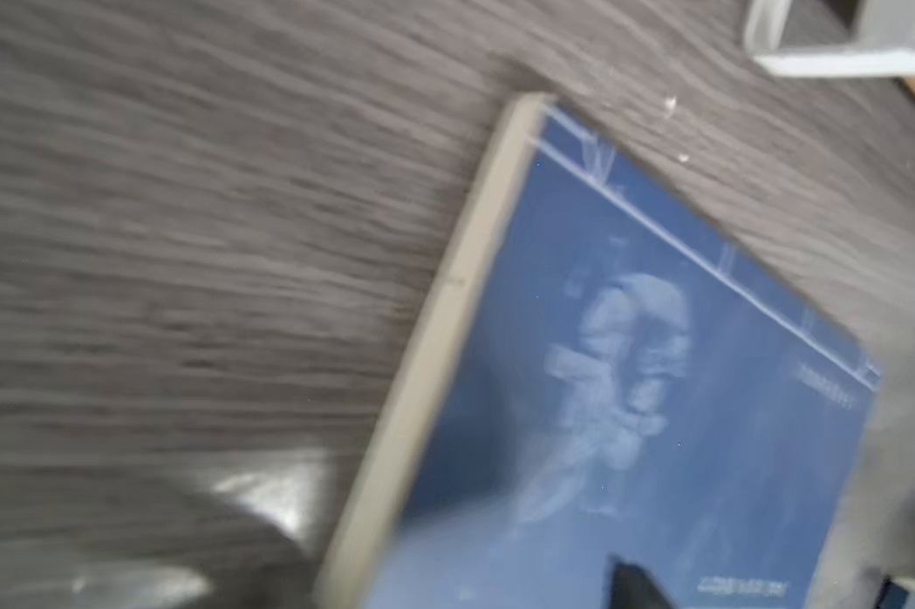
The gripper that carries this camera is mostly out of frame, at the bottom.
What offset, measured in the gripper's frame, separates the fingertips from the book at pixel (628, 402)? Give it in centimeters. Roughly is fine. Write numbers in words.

Four centimetres right / one centimetre up / three centimetres forward.

